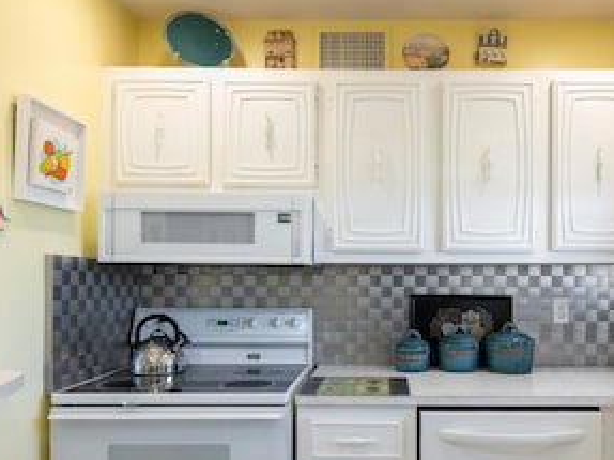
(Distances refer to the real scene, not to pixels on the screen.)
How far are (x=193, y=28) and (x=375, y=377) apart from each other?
1.72 m

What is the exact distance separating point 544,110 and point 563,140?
5.8 inches

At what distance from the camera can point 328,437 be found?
193cm

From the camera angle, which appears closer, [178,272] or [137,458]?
[137,458]

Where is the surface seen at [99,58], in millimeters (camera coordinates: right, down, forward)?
(-808, -668, 2530)

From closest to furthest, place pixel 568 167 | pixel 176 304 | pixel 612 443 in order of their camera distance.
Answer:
pixel 612 443 → pixel 568 167 → pixel 176 304

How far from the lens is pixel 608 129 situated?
2.24m

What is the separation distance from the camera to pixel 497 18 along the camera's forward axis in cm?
260

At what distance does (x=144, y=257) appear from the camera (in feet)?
7.46

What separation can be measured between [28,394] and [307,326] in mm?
1095

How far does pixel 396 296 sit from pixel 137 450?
125 cm

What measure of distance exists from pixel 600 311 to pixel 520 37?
4.31 feet

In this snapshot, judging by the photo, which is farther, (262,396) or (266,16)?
(266,16)

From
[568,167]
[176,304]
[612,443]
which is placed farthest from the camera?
[176,304]

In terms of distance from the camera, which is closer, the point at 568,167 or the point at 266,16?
the point at 568,167

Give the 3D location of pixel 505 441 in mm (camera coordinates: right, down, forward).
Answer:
(686, 729, 1806)

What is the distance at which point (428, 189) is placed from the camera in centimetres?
233

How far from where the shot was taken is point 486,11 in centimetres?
254

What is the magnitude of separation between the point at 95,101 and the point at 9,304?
3.15 feet

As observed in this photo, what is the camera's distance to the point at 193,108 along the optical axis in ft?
8.14

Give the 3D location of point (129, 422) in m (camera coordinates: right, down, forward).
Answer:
(-0.58, 0.66, 1.95)

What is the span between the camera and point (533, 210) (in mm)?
2259

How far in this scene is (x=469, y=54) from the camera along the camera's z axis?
2629 millimetres
